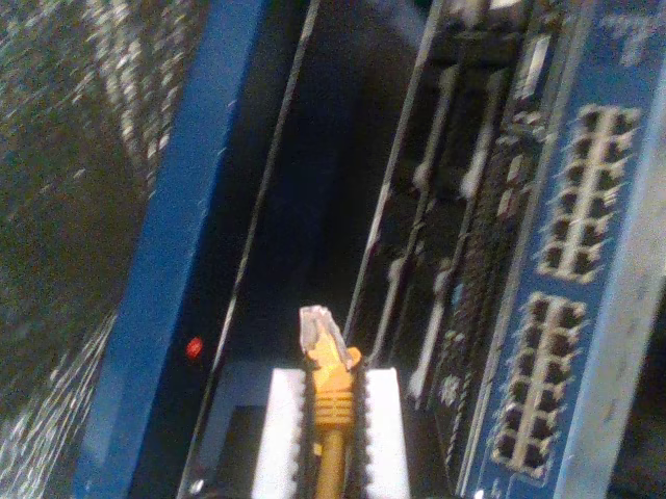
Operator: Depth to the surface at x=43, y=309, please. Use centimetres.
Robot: roughly 31.3 centimetres
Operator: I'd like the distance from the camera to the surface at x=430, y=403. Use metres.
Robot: roughly 0.337 metres
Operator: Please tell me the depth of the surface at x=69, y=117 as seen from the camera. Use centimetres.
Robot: roughly 30.2 centimetres
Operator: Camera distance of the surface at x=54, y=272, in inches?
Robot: roughly 12.4 inches
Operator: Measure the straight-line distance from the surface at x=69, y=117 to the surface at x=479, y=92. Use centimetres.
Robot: roughly 20.5 centimetres
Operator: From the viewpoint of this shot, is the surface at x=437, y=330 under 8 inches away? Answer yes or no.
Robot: no
